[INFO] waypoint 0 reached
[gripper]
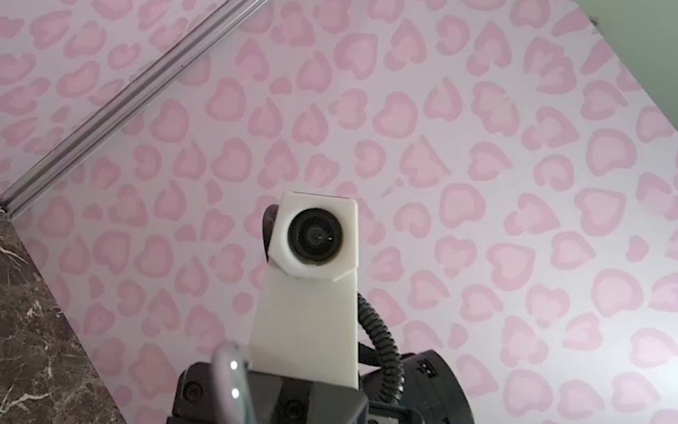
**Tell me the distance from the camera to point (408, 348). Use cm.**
77.6 cm

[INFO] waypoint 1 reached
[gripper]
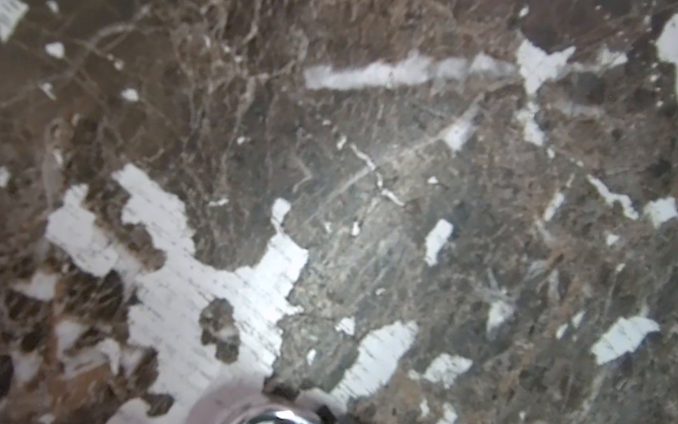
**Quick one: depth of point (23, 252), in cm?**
8.0 cm

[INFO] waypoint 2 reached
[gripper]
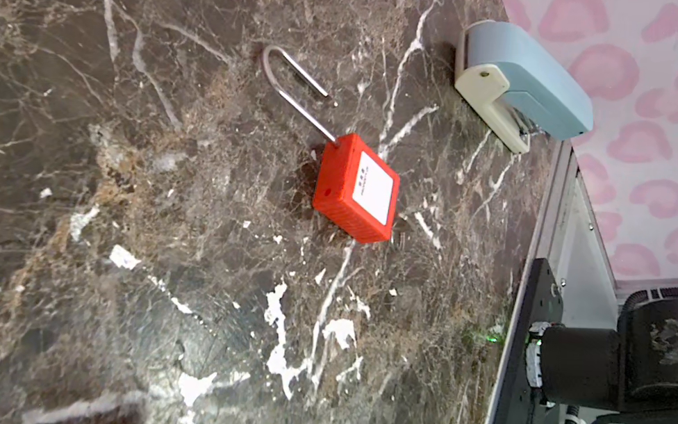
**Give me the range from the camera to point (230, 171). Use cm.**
20.5 cm

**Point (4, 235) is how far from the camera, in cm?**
12.8 cm

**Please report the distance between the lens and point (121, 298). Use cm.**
15.6 cm

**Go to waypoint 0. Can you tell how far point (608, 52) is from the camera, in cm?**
82.5 cm

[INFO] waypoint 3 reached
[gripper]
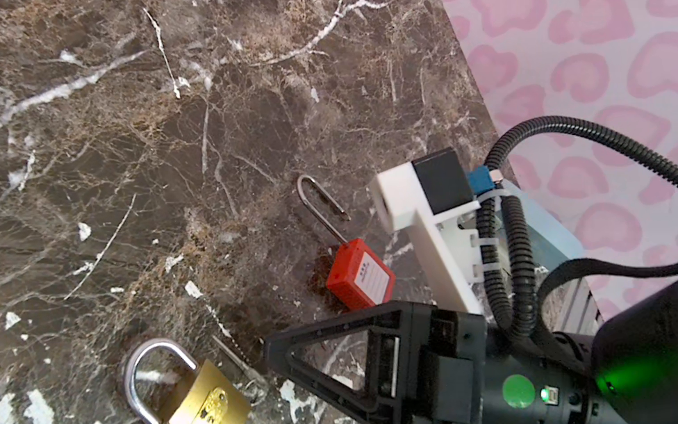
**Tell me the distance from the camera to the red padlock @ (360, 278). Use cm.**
33.8 cm

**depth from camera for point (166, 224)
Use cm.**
25.6 cm

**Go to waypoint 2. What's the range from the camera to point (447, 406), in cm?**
34.1 cm

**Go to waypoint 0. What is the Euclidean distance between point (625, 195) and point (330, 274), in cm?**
75.5 cm

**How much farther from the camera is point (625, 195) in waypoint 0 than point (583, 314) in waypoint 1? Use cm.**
65.3 cm

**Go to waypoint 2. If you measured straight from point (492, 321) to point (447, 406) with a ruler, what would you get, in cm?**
10.2 cm

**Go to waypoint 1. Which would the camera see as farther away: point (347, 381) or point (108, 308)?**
Point (347, 381)

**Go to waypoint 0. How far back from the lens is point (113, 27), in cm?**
62.0 cm

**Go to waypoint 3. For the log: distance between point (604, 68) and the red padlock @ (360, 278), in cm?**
45.6 cm

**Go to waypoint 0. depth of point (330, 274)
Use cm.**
18.9 cm

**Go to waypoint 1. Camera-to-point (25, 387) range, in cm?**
8.3 cm

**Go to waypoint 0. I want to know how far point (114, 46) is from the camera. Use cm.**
64.9 cm

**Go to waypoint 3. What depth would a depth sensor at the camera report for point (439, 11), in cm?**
58.8 cm

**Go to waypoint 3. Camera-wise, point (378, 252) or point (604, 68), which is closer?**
Point (378, 252)

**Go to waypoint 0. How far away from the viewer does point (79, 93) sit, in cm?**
67.2 cm

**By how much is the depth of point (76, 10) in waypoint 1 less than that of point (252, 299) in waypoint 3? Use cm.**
21.0 cm

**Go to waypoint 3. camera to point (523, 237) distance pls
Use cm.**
25.4 cm

